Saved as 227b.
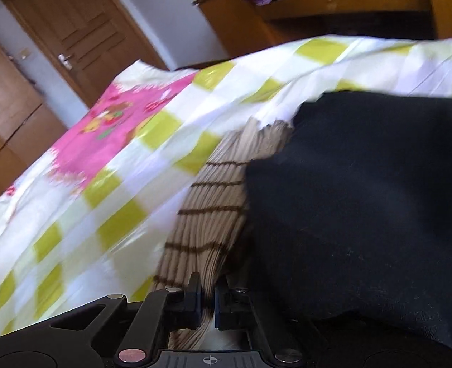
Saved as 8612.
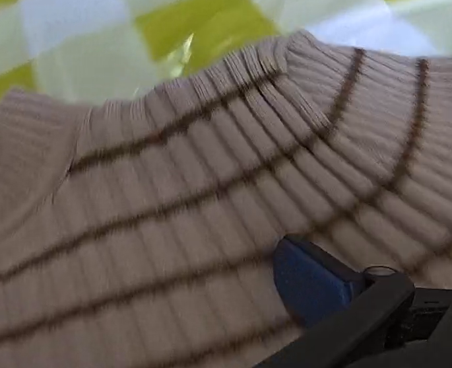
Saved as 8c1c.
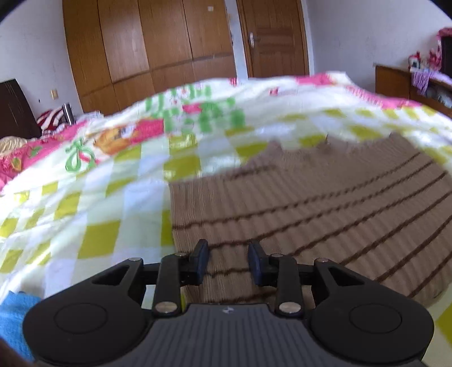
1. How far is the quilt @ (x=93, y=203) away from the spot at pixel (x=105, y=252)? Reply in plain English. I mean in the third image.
Going straight from the quilt @ (x=93, y=203) to the spot at pixel (x=105, y=252) covers 0.12 metres.
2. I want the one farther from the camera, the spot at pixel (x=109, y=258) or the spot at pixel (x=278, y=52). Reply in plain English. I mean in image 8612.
Of the spot at pixel (x=109, y=258) and the spot at pixel (x=278, y=52), the camera is farther from the spot at pixel (x=278, y=52).
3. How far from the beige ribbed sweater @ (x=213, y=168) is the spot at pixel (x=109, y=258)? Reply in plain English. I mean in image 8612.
The distance from the spot at pixel (x=109, y=258) to the beige ribbed sweater @ (x=213, y=168) is 0.05 metres.
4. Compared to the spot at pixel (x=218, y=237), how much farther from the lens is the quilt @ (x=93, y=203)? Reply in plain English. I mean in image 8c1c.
The quilt @ (x=93, y=203) is more remote from the camera than the spot at pixel (x=218, y=237) by 0.10 metres.
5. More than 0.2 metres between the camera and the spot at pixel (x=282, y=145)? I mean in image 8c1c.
Yes.
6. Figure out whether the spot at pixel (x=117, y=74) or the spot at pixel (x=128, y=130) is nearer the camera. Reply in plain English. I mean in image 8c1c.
Comparing the spot at pixel (x=128, y=130) with the spot at pixel (x=117, y=74), the nearer to the camera is the spot at pixel (x=128, y=130).
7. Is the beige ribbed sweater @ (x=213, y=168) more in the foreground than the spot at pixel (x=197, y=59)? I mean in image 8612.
Yes.
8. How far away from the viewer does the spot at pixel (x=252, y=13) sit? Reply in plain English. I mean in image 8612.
From where the picture was taken, the spot at pixel (x=252, y=13) is about 0.22 metres away.
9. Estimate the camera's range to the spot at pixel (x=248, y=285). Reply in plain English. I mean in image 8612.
The photo places the spot at pixel (x=248, y=285) at a depth of 0.14 metres.
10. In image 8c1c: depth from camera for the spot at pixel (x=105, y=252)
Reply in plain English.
The depth of the spot at pixel (x=105, y=252) is 0.19 metres.
